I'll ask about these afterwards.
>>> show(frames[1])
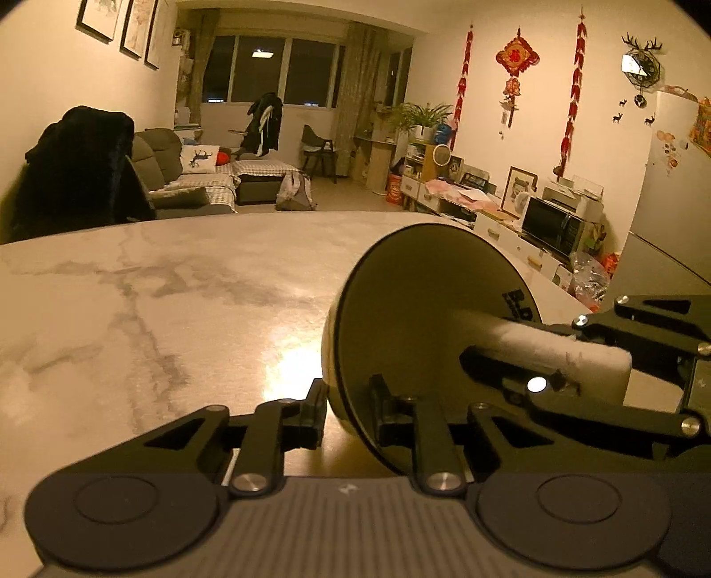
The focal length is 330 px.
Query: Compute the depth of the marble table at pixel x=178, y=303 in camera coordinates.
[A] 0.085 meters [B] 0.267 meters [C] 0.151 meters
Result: B
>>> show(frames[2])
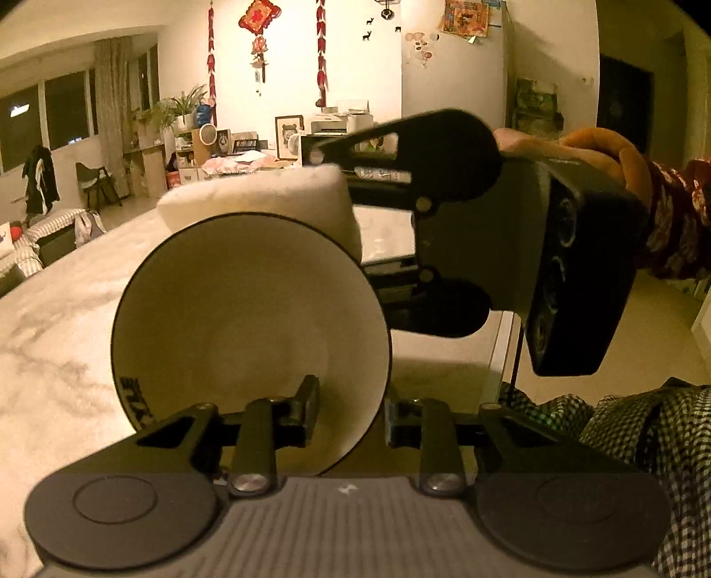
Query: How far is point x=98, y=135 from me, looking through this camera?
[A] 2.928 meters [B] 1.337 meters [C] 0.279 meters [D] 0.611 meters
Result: A
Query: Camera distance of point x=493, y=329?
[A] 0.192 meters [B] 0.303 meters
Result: B
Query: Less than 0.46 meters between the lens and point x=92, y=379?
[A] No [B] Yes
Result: B
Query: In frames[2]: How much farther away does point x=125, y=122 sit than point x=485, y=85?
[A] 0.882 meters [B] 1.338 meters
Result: A
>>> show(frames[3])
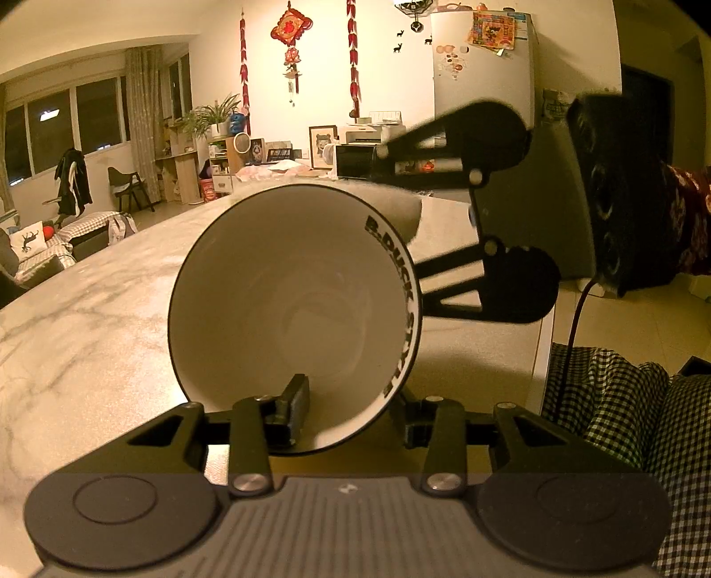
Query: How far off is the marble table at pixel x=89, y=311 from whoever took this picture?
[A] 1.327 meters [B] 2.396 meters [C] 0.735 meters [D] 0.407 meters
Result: D
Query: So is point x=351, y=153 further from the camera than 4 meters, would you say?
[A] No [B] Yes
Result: A
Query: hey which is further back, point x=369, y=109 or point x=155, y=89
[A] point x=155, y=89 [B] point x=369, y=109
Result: A
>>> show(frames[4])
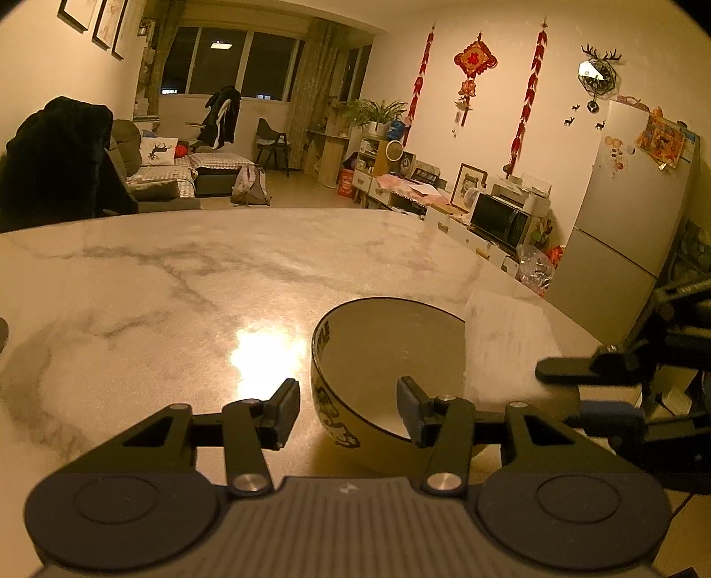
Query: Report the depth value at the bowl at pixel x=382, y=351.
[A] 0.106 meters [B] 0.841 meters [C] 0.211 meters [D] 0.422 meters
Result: C
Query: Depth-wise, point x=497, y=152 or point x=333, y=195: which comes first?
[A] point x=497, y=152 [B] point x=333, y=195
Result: A
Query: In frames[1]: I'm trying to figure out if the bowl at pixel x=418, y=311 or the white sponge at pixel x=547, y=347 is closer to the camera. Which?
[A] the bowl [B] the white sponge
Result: B
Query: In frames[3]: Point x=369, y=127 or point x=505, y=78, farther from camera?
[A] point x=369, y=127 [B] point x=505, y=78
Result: A
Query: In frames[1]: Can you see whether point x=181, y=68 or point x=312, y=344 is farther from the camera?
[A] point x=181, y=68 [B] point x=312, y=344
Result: A
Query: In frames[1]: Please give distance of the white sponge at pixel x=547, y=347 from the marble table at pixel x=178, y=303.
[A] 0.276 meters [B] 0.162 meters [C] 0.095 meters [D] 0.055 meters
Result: A
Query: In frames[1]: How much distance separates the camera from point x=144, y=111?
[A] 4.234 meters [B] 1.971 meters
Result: B
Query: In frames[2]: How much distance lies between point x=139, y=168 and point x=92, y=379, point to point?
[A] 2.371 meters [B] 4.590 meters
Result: B
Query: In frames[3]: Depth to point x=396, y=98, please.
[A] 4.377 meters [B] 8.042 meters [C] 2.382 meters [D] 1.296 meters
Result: C
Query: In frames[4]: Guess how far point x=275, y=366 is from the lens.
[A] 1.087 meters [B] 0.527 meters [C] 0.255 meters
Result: C
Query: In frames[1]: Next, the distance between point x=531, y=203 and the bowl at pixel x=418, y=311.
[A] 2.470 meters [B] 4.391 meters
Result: A
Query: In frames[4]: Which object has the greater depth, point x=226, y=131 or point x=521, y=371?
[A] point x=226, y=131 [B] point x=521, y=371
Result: A
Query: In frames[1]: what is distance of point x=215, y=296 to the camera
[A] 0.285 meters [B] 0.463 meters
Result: A
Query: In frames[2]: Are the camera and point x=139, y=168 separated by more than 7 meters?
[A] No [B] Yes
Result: A
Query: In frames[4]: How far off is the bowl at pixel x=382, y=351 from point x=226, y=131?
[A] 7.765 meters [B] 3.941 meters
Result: B
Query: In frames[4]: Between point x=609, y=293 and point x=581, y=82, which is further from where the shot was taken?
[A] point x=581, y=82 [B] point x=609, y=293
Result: A
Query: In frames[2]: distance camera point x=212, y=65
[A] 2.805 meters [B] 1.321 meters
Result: A
